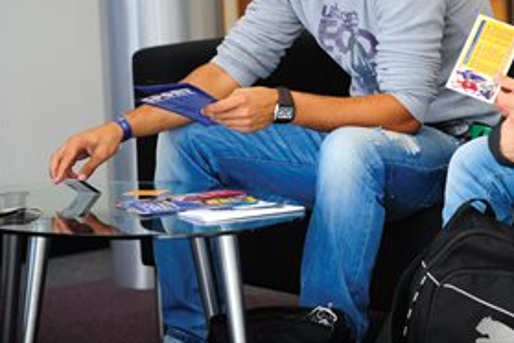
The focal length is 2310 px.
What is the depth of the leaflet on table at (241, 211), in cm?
462.5
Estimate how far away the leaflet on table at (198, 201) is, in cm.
483.0
